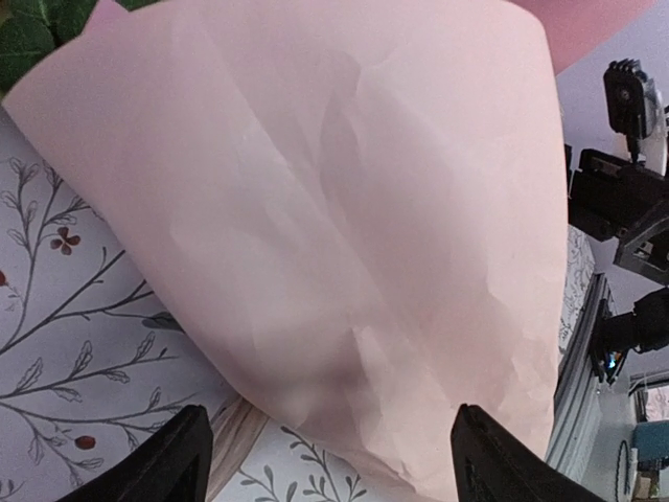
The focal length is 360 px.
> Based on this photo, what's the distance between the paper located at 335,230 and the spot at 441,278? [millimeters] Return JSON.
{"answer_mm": 34}
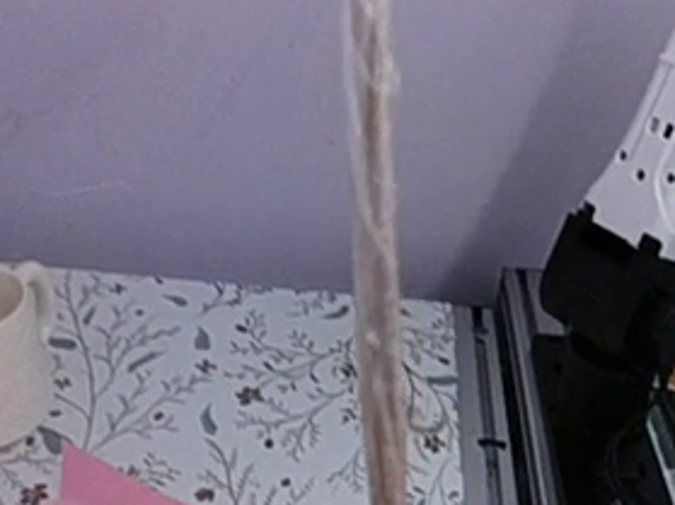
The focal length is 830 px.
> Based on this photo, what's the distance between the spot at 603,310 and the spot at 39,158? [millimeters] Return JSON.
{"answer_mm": 519}
